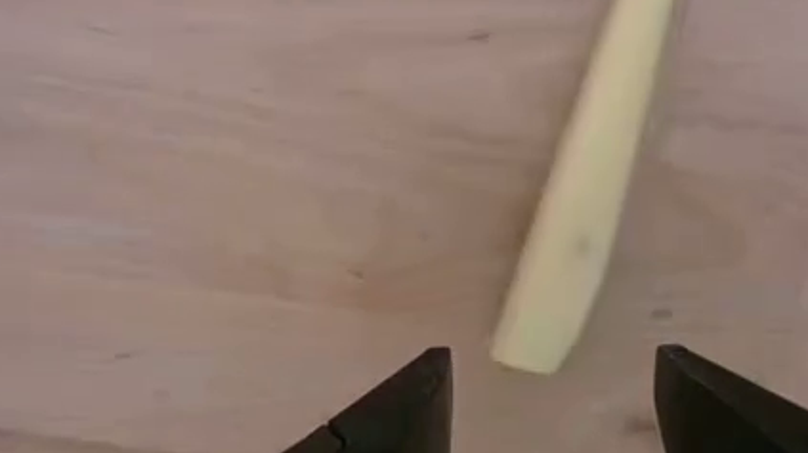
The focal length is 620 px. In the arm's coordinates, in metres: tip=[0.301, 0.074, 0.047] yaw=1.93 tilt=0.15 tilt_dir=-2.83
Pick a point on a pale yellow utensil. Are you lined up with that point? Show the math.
Pale yellow utensil: at (568, 251)
Where the gripper would land: (532, 300)
Gap right in the image ≈ 0.009 m
Gap up in the image ≈ 0.012 m
Image right, in the arm's axes = (cos(yaw), sin(yaw)) = (cos(1.93), sin(1.93)) = (-0.352, 0.936)
Image up, in the arm's axes = (-sin(yaw), cos(yaw)) = (-0.936, -0.352)
Move = gap right × image right + gap up × image up = 0.009 × (-0.352, 0.936) + 0.012 × (-0.936, -0.352) = (-0.014, 0.004) m
Goal = tip + move = (0.301, 0.074) + (-0.014, 0.004) = (0.287, 0.078) m
Length of the move = √((-0.014)² + 0.004²) = 0.015 m
Lined up (within 0.02 m)? 0.015 < 0.02, so yes
